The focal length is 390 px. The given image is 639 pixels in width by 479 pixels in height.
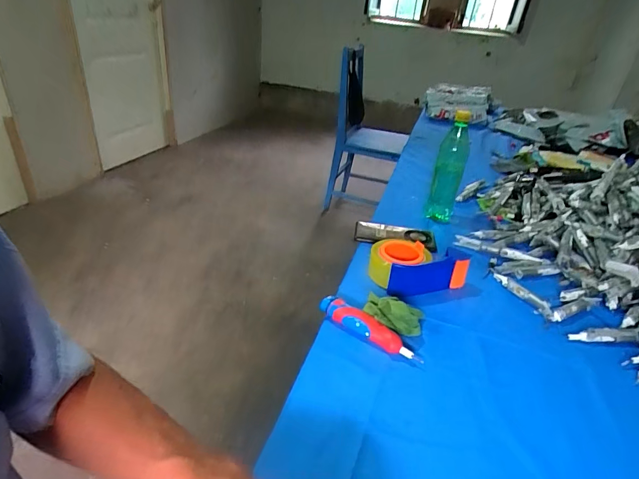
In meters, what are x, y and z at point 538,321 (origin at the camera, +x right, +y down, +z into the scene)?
(0.345, 0.129, 0.613)

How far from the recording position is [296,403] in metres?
0.46

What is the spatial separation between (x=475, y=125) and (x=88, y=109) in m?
2.10

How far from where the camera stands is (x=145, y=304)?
57.46 inches

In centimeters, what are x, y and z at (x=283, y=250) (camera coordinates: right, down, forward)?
(-16.7, 5.3, 181.2)

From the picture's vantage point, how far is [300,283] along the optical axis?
5.831ft

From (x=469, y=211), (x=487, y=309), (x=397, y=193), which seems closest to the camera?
(x=487, y=309)

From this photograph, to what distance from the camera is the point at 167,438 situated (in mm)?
322

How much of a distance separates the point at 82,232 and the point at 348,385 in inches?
72.96

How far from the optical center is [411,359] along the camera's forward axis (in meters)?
0.52

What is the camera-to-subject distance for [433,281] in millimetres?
648

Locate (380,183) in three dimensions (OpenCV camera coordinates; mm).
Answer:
(400, -370, 2568)

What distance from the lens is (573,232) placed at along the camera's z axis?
2.481 ft

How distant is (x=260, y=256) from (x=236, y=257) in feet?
0.37

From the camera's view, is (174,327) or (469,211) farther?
(174,327)

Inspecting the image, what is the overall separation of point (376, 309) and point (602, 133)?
1.43 meters

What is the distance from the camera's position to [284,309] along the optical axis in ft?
5.35

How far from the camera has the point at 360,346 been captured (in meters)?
0.54

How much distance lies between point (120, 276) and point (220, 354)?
616 millimetres

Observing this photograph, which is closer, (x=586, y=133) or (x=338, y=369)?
(x=338, y=369)

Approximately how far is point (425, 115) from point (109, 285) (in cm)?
154.3

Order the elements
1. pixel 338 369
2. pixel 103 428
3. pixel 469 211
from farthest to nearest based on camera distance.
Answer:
1. pixel 469 211
2. pixel 338 369
3. pixel 103 428

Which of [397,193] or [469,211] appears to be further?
[397,193]
